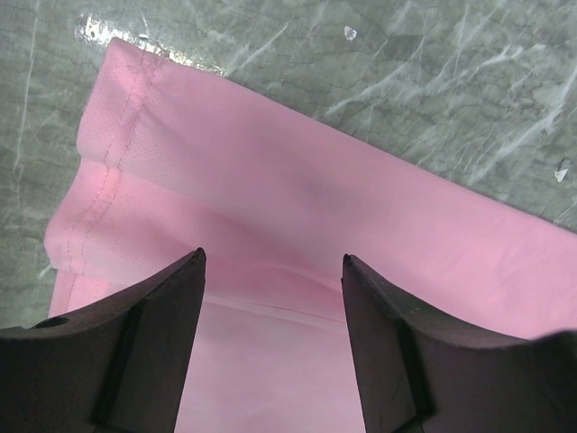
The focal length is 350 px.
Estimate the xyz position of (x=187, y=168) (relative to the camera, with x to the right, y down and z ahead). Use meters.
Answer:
(-0.051, -0.026, 0.181)

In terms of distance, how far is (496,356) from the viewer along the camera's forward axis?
0.142ft

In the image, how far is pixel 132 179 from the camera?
0.178m

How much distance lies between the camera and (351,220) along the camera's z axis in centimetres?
21.6

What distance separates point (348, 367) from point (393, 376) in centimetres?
18.6

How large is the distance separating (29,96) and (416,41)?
0.647 ft

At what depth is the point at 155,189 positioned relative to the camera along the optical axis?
7.17 inches

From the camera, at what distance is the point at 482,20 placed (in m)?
0.196

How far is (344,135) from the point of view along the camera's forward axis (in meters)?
0.198

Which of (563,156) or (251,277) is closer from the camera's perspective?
(251,277)

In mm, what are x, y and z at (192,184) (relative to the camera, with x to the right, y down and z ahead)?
(-50, -18, 185)

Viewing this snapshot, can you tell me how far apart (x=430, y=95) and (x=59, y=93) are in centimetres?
19.5

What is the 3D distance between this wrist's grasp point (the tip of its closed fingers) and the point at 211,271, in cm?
6.2

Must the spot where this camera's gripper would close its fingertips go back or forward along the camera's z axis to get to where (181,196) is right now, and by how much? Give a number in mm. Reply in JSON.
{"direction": "forward", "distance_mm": 37}

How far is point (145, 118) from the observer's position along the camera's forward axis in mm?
168

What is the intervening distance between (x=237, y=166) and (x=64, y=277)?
11.0 centimetres

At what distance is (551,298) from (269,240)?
231 millimetres

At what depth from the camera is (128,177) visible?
0.581 feet

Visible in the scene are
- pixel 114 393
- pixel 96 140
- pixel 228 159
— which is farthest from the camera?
pixel 228 159

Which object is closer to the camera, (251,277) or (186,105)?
(186,105)

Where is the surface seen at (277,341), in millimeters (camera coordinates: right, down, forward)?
(-7, 81, 232)

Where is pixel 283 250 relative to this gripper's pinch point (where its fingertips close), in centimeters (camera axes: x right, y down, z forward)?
(0.4, 0.1, 6.2)

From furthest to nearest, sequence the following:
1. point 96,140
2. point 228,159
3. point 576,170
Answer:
point 576,170 > point 228,159 > point 96,140

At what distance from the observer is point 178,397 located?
11.7 cm

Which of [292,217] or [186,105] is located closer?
[186,105]

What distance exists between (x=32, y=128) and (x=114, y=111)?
0.139 feet

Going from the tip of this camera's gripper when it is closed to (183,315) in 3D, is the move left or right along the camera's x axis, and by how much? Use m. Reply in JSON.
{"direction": "left", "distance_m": 0.029}
